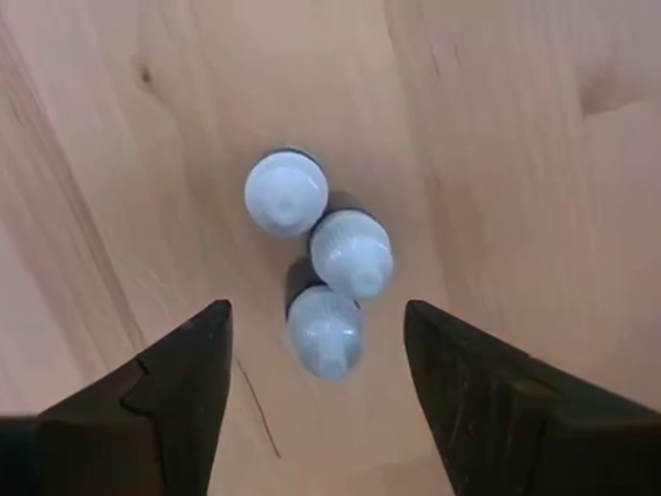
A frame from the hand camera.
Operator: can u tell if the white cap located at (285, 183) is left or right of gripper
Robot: Going by the photo, left.
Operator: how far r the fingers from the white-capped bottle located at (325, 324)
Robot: Distance is 0.6 cm.
